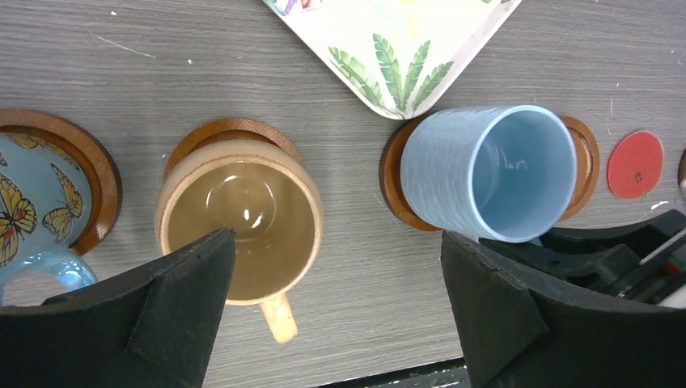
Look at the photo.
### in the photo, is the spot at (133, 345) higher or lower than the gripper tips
lower

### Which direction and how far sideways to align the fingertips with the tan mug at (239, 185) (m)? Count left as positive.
0.076

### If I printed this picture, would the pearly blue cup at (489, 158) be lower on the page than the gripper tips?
no

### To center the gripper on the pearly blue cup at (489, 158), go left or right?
right

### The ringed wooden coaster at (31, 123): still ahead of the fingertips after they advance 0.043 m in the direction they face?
yes

